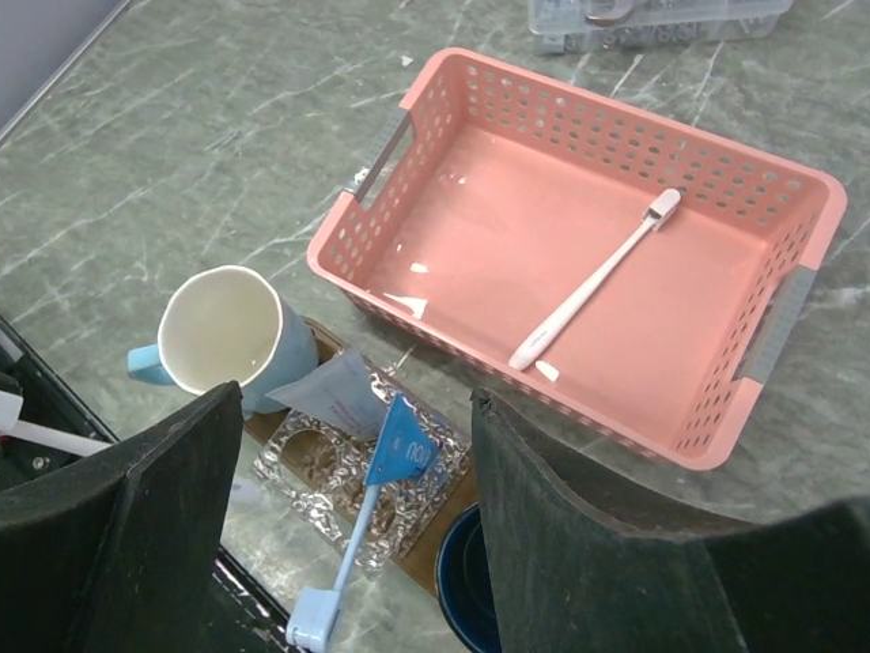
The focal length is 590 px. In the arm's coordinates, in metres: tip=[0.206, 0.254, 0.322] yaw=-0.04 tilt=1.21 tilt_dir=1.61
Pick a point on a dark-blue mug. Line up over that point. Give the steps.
Dark-blue mug: at (462, 558)
Going straight down, the gripper lands at: (448, 471)
Error right in the picture ≈ 0.005 m
Error up in the picture ≈ -0.048 m
Picture right, in the arm's axes = (cos(yaw), sin(yaw)) = (cos(-0.04), sin(-0.04)) = (0.999, -0.040)
Picture up, in the arm's axes = (-sin(yaw), cos(yaw)) = (0.040, 0.999)
Move = error right × picture right + error up × picture up = 0.005 × (0.999, -0.040) + (-0.048) × (0.040, 0.999) = (0.003, -0.048) m
Target = tip + move = (0.206, 0.254) + (0.003, -0.048) = (0.209, 0.206) m
Distance to move = √(0.003² + (-0.048)²) = 0.048 m
Lined up before the move (within 0.02 m)? 0.048 ≥ 0.02, so no
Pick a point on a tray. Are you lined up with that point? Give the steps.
Tray: at (534, 169)
Going straight down, the gripper lands at: (448, 471)
Error right in the picture ≈ 0.073 m
Error up in the picture ≈ 0.255 m
Picture right, in the arm's axes = (cos(yaw), sin(yaw)) = (cos(-0.04), sin(-0.04)) = (0.999, -0.040)
Picture up, in the arm's axes = (-sin(yaw), cos(yaw)) = (0.040, 0.999)
Move = error right × picture right + error up × picture up = 0.073 × (0.999, -0.040) + 0.255 × (0.040, 0.999) = (0.083, 0.252) m
Target = tip + move = (0.206, 0.254) + (0.083, 0.252) = (0.289, 0.506) m
Distance to move = √(0.083² + 0.252²) = 0.265 m
Lined up (within 0.02 m)? 0.265 ≥ 0.02, so no
